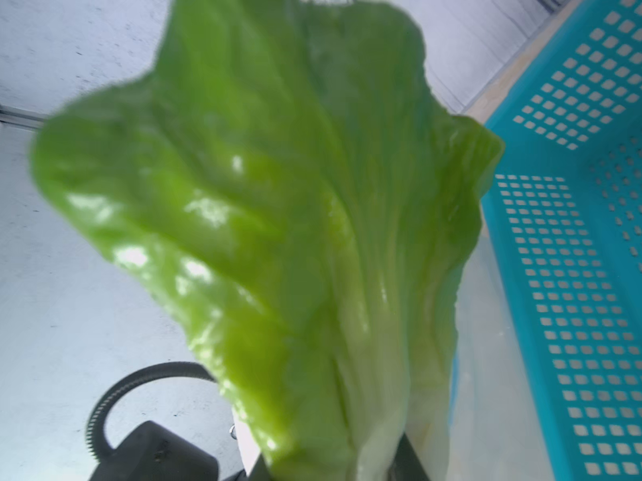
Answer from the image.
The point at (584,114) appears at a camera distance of 0.247 m.
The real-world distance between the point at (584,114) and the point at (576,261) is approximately 0.134 m.
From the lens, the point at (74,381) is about 0.582 m away.
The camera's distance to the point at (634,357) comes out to 0.192 m.
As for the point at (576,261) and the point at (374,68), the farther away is the point at (576,261).
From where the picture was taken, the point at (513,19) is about 0.373 m away.
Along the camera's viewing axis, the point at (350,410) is 0.063 m out.
